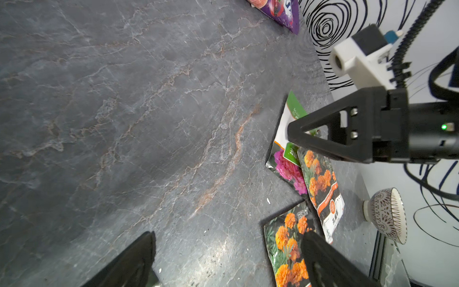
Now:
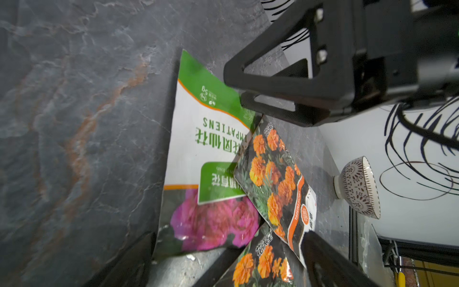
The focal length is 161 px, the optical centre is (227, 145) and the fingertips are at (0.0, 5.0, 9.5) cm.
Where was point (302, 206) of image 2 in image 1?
[331, 200]
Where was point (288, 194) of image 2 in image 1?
[324, 185]
